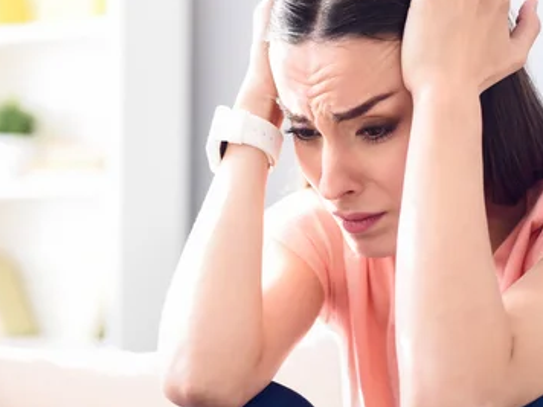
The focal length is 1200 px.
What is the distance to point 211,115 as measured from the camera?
123 inches

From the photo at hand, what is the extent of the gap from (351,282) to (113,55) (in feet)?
5.00

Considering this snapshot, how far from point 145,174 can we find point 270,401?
1.67 metres

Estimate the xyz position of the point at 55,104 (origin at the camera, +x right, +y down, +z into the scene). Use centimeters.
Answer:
(-62, -29, 342)

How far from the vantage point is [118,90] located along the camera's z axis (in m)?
2.95

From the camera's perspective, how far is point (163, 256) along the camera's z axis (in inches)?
120

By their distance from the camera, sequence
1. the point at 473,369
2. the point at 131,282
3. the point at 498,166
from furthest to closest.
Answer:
the point at 131,282
the point at 498,166
the point at 473,369

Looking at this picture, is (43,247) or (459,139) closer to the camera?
(459,139)

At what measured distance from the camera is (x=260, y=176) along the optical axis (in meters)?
1.55

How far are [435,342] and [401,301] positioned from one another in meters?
0.07

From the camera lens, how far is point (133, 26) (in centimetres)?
297

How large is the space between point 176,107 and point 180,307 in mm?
1628

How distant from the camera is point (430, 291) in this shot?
1242mm

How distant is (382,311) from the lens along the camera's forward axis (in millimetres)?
1628

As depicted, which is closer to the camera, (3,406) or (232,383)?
(232,383)

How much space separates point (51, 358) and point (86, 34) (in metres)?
1.46

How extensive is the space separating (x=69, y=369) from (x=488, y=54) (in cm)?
77

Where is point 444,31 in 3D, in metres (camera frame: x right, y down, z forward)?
(0.19, -0.19, 1.33)

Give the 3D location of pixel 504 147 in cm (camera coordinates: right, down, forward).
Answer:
(28, -7, 147)

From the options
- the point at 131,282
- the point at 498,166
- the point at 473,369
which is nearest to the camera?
the point at 473,369

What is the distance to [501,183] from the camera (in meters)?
1.49

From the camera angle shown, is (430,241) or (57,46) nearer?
(430,241)

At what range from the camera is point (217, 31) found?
3114 mm
